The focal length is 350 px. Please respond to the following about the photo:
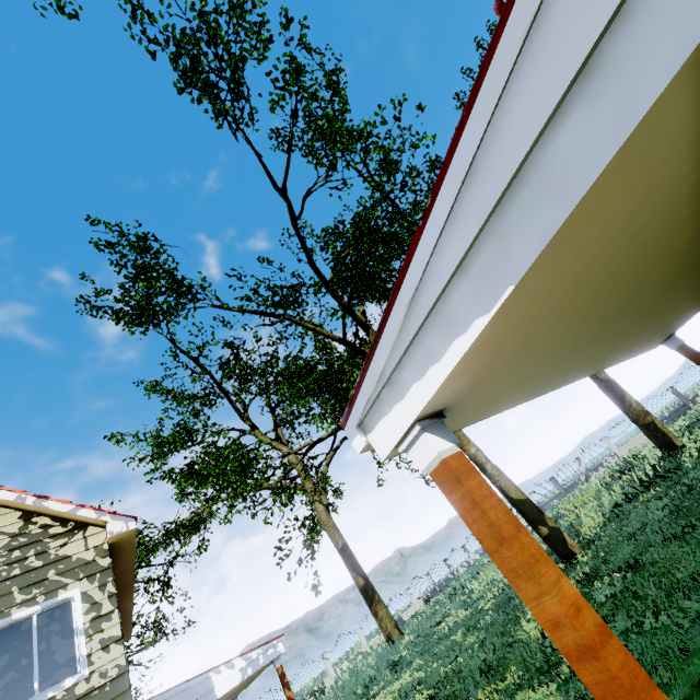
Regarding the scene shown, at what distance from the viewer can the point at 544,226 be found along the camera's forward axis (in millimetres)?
1058

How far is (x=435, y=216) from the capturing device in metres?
1.32

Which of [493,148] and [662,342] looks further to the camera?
[662,342]

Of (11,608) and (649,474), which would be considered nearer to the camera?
(11,608)

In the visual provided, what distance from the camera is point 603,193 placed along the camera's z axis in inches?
40.2

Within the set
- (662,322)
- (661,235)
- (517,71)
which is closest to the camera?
(517,71)

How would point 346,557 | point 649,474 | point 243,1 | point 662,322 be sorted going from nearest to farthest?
point 662,322 < point 243,1 < point 649,474 < point 346,557

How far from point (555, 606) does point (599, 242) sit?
4.22 feet

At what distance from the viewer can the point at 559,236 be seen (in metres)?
1.07

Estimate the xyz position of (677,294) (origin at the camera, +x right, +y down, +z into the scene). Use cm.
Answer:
(280, -47, 299)

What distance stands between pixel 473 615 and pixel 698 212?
1888 centimetres

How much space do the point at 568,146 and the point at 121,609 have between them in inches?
543

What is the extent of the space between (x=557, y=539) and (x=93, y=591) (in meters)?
13.5

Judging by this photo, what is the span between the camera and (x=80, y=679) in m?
5.63

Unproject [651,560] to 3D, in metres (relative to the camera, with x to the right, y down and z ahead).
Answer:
(6.62, 4.62, 7.69)

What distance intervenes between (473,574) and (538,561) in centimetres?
3078

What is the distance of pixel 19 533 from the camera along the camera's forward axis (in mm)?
6684

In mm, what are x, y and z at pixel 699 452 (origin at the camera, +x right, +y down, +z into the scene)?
(12504, 3659, 12523)

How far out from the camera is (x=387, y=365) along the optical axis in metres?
1.62

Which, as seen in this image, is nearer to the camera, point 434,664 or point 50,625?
point 50,625

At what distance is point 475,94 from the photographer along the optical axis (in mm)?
1157

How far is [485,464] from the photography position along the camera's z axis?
14.4 m

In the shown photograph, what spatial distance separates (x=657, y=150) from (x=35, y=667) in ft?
30.7
